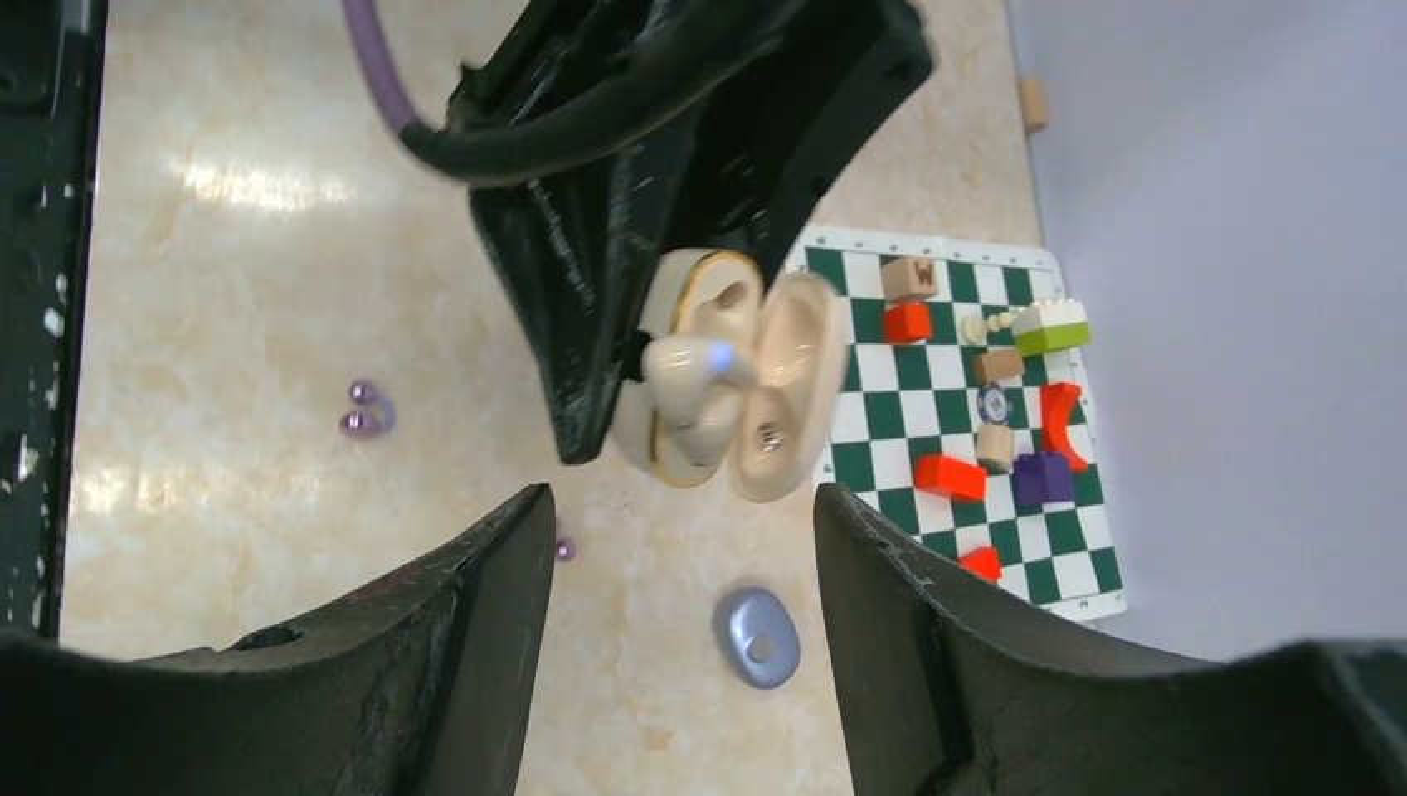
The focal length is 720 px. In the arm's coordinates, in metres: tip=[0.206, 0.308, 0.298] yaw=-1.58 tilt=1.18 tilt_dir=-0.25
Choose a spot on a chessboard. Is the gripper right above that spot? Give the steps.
Chessboard: pixel (906, 410)
Going straight down, the gripper lands at: (432, 549)
Offset right in the image ≈ 0.339 m
Offset up in the image ≈ 0.115 m
Image right, in the arm's axes = (cos(yaw), sin(yaw)) = (cos(-1.58), sin(-1.58)) = (-0.009, -1.000)
Image up, in the arm's axes = (-sin(yaw), cos(yaw)) = (1.000, -0.009)
Move = offset right × image right + offset up × image up = 0.339 × (-0.009, -1.000) + 0.115 × (1.000, -0.009) = (0.112, -0.340) m
New position = tip + move = (0.206, 0.308) + (0.112, -0.340) = (0.318, -0.032) m
Distance to move = √(0.112² + (-0.340)²) = 0.358 m
Lined up (within 0.02 m)? 0.358 ≥ 0.02, so no
